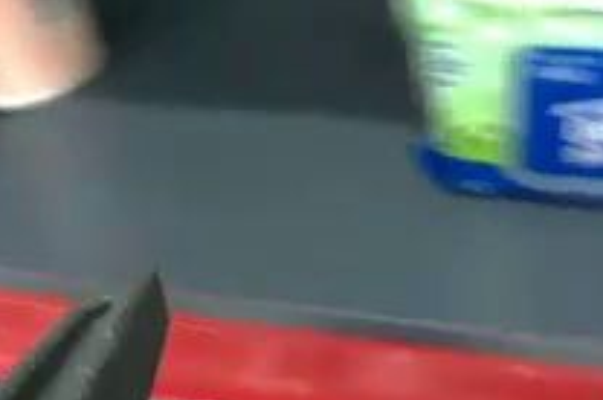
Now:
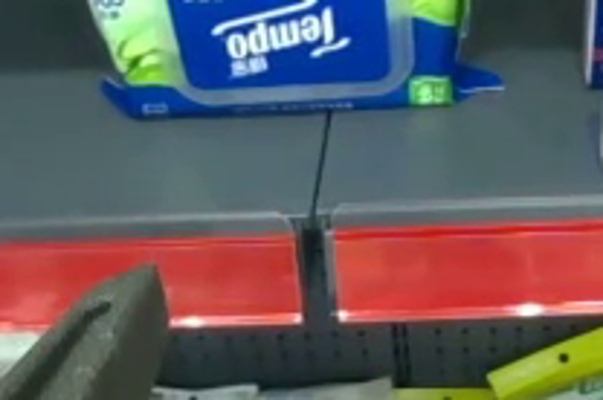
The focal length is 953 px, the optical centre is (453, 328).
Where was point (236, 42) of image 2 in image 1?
[584, 126]
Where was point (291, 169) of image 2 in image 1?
out of view
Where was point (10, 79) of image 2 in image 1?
[318, 124]
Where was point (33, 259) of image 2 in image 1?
[328, 351]
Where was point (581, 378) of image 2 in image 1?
out of view
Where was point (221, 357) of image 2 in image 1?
out of view
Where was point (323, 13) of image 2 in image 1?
out of view
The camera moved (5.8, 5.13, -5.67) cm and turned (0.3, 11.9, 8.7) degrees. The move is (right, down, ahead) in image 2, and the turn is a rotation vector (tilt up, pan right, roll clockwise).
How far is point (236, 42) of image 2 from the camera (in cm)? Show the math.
Match in image 1: (584, 126)
Lens distortion: small
With the camera's turn undone = (584, 126) rotated by (-0.3, -11.9, -8.7) degrees = (354, 130)
Shift in x = 354 - 236 = 118 px
Pixels from centre = 354 - 453 = -99 px
Depth = (focal length * move right - pixels from centre * move ahead) / shift = (953 * 5.8 - (-99) * (-5.67)) / 118 = (5527.4 - 561.33) / 118 = 4966.07 / 118 = 42.1 cm
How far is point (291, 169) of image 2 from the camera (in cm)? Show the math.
Match in image 1: out of view, so can't triangulate
Depth by eye ~ 41.7 cm
